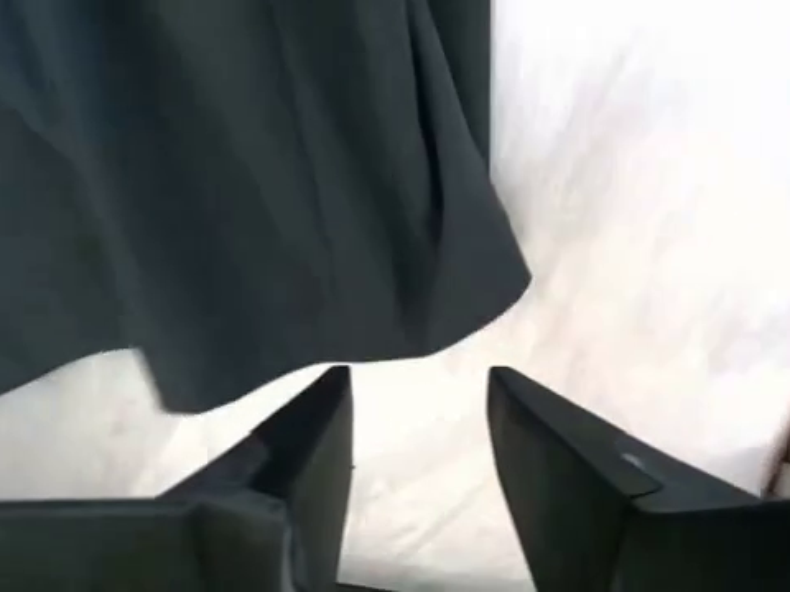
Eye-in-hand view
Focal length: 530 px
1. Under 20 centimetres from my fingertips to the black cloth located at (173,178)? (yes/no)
yes
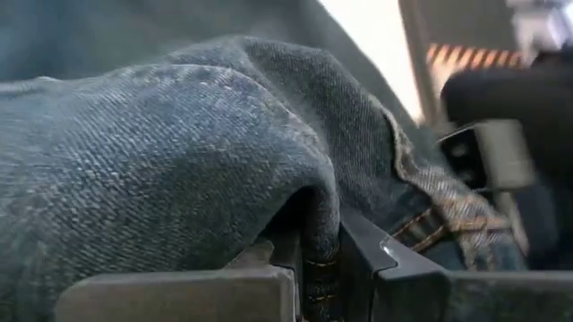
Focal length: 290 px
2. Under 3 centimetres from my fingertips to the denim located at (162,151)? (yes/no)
no
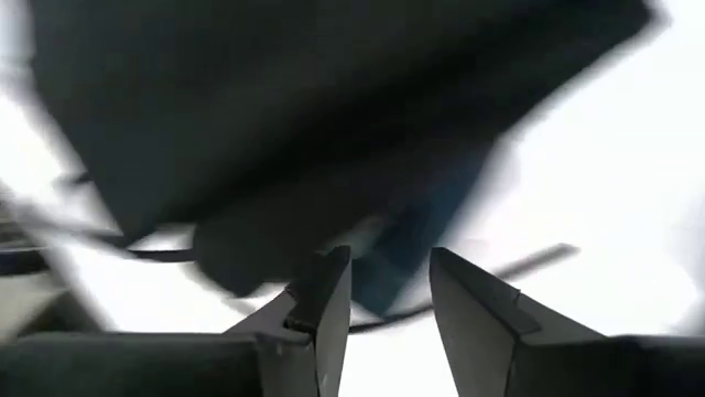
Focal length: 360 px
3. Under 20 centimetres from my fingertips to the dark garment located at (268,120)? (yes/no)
yes
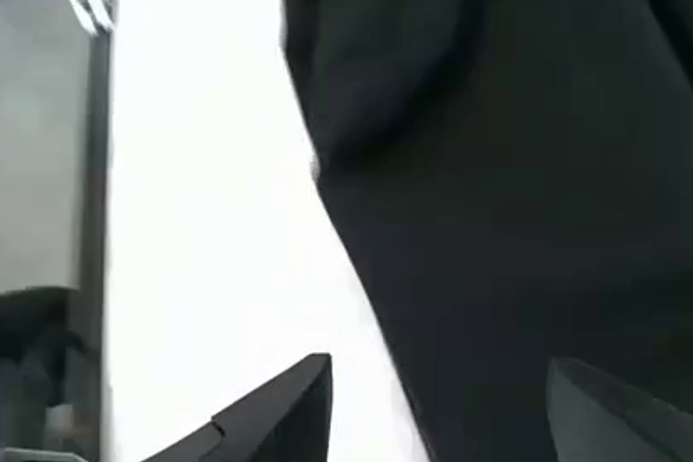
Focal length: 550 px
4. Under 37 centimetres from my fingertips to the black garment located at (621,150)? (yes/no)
yes
